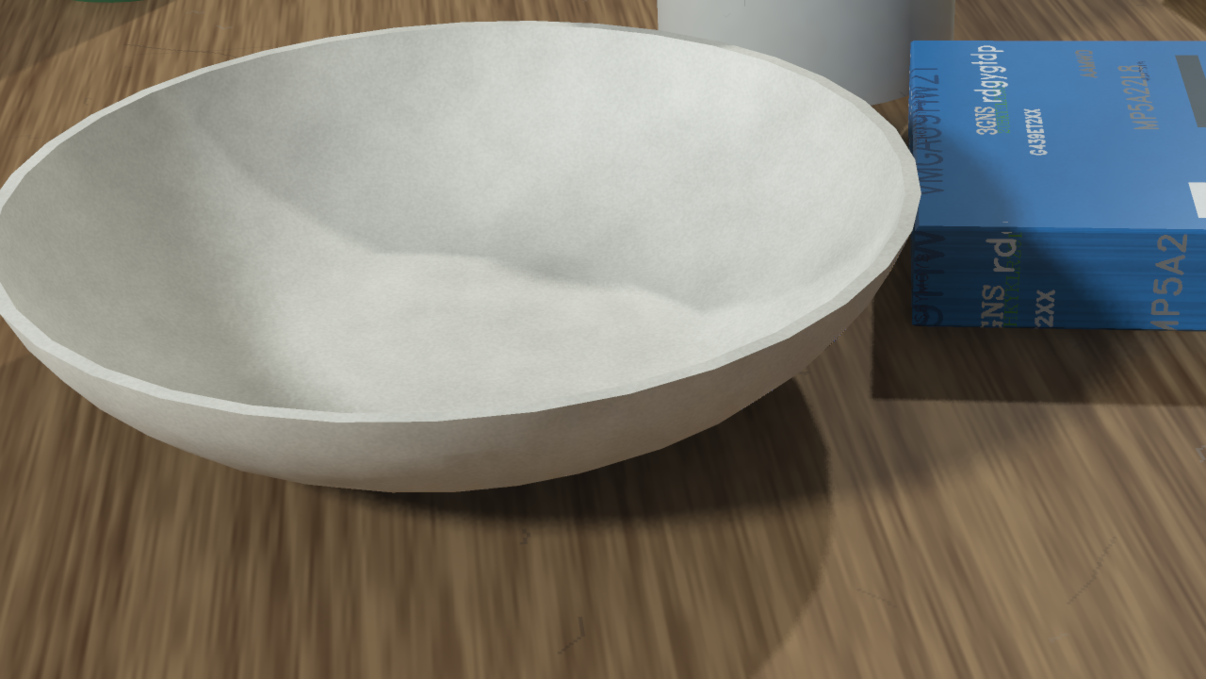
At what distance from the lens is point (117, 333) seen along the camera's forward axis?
1.411ft

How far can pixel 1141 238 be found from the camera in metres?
0.434

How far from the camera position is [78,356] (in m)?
0.368

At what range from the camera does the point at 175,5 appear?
648 mm

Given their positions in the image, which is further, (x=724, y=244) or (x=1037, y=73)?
(x=1037, y=73)

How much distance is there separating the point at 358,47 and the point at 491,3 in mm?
144

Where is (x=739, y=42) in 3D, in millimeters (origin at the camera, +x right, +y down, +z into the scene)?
(35, -76, 552)

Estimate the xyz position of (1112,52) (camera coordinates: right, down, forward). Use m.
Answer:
(0.123, -0.070, 0.519)

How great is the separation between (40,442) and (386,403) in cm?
6.9

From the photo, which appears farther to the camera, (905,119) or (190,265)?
(905,119)

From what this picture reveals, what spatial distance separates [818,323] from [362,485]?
83 mm

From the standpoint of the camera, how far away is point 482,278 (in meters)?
0.470

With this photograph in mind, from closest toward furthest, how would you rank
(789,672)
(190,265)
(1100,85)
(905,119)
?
(789,672)
(190,265)
(1100,85)
(905,119)

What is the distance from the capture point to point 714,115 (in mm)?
483

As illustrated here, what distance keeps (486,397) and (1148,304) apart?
0.452 ft

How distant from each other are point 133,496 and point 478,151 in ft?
0.438

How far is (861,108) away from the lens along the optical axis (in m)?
0.449

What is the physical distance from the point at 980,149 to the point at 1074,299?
47mm

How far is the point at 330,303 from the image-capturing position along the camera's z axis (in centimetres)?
46.3

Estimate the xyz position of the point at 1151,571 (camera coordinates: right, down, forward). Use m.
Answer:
(0.095, 0.040, 0.370)

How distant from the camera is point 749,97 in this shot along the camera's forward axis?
479mm

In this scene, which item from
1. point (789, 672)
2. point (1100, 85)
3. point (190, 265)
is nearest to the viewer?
point (789, 672)
